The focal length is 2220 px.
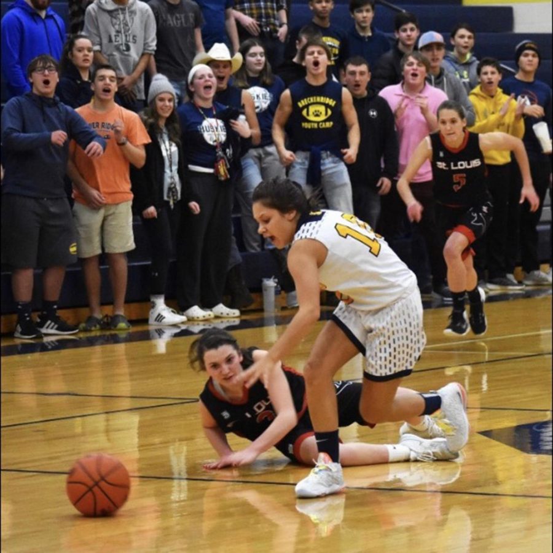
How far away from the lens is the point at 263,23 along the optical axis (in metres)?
21.2

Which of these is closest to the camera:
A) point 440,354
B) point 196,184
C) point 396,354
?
point 396,354

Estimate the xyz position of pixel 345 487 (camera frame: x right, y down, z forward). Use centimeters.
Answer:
(29, 89, 938)

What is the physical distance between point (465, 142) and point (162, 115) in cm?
282

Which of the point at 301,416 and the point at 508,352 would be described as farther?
the point at 508,352

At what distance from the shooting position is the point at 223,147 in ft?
60.6

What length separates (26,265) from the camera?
16912mm

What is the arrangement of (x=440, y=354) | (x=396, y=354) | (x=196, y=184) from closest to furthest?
(x=396, y=354) < (x=440, y=354) < (x=196, y=184)

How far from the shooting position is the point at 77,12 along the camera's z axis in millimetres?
18572

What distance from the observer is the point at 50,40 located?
17876 mm

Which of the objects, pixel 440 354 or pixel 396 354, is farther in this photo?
pixel 440 354

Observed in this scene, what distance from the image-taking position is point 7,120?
650 inches

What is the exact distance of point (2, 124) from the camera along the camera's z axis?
16724mm

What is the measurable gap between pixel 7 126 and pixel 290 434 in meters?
6.97

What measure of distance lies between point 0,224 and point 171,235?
2.08 meters

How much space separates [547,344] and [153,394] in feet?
13.5

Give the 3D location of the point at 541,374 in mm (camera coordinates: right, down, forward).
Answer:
(1679, 622, 14086)

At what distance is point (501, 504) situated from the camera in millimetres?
8697

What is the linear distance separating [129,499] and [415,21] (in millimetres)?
13269

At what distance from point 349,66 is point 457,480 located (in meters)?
10.7

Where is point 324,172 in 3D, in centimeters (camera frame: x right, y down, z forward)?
(42, -91, 1959)

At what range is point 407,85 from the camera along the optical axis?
20.6 meters

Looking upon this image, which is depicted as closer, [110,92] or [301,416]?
[301,416]
